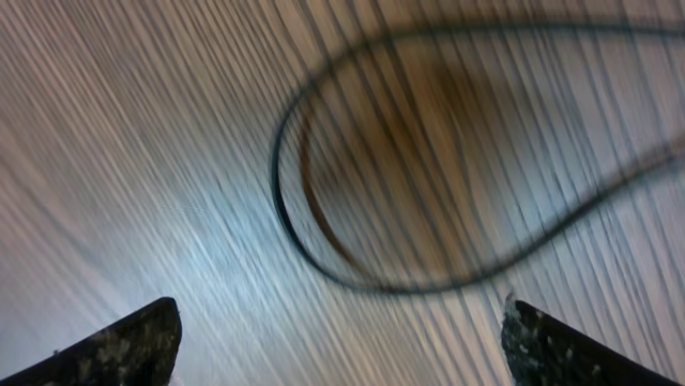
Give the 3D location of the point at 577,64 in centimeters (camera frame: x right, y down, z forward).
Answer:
(7.1, -3.9, 10.5)

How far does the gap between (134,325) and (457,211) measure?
0.333 feet

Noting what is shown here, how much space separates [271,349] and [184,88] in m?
0.116

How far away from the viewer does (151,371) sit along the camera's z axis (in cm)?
8.3

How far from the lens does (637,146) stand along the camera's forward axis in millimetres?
108

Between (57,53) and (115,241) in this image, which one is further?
(115,241)

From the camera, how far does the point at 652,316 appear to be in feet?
0.404

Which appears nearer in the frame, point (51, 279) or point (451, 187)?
point (451, 187)

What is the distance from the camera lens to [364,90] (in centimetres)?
11.7

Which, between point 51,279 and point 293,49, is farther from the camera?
point 51,279

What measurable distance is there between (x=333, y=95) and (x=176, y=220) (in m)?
0.084

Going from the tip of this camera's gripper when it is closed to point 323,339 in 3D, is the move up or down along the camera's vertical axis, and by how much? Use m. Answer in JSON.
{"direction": "down", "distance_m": 0.029}

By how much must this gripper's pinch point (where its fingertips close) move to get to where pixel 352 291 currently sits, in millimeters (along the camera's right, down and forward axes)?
(5, 6, 45)

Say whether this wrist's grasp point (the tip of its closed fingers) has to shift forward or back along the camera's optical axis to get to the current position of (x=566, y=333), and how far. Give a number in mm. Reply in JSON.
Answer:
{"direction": "back", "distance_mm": 23}

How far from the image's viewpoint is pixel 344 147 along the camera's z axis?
0.407 feet

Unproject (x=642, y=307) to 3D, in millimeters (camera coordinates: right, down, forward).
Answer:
(107, 40, 123)

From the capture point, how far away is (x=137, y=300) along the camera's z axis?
162 mm

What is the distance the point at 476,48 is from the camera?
10.8 centimetres

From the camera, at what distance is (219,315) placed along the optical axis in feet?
0.512

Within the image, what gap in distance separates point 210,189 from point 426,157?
84 mm

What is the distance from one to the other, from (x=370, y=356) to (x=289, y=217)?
0.070m

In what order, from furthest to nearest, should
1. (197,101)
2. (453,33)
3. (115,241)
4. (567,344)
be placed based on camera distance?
(115,241)
(197,101)
(453,33)
(567,344)

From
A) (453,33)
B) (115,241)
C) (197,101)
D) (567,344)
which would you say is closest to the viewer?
(567,344)

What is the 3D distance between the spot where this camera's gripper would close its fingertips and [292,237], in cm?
5.0

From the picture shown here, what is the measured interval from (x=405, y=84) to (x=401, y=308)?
8.6 cm

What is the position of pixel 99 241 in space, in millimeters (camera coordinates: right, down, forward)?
(-110, 22, 155)

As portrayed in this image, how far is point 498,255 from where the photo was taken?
12.6 centimetres
